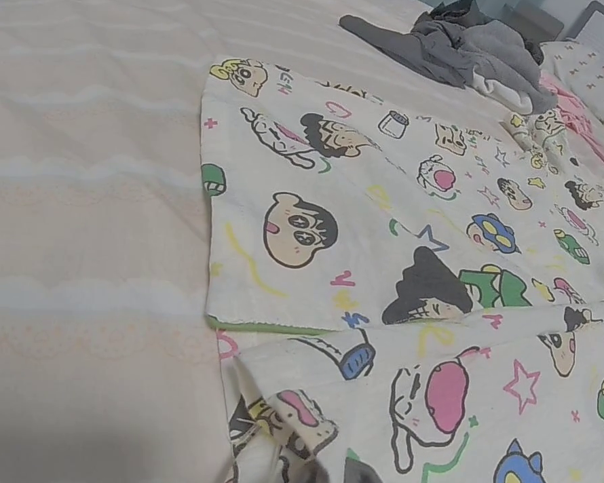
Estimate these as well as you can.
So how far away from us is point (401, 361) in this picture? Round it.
12 centimetres or so.
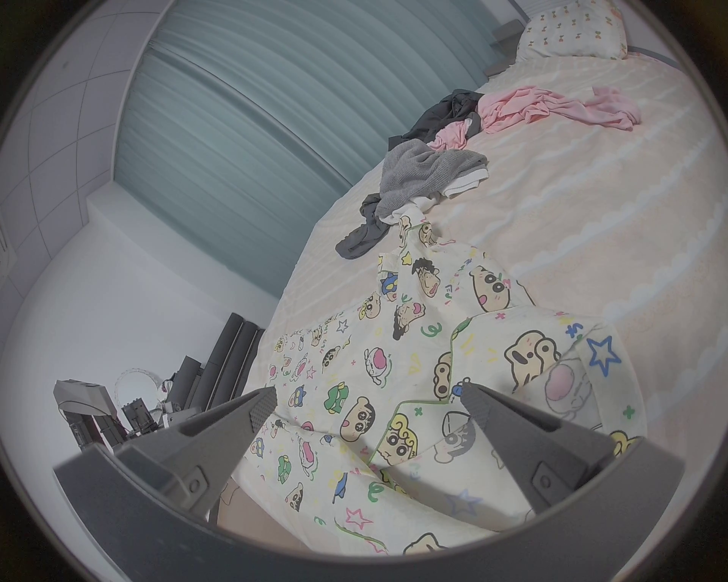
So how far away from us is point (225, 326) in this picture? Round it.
178 centimetres or so.
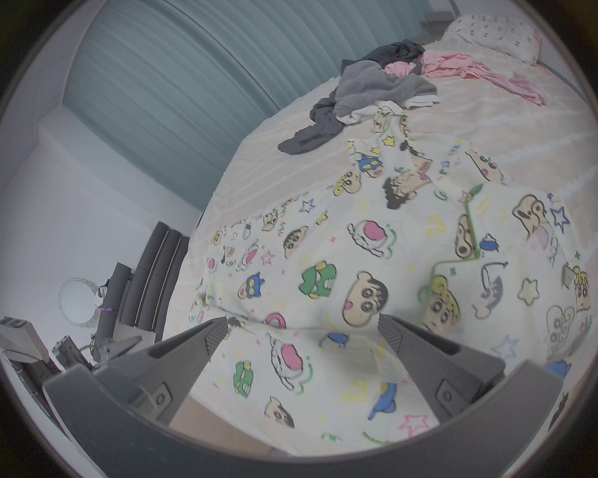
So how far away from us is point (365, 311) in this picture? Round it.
13 centimetres or so.
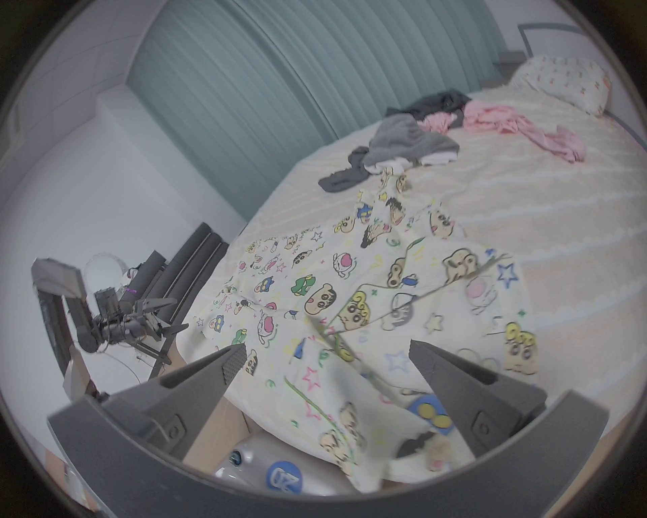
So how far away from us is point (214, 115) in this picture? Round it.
125 centimetres or so.
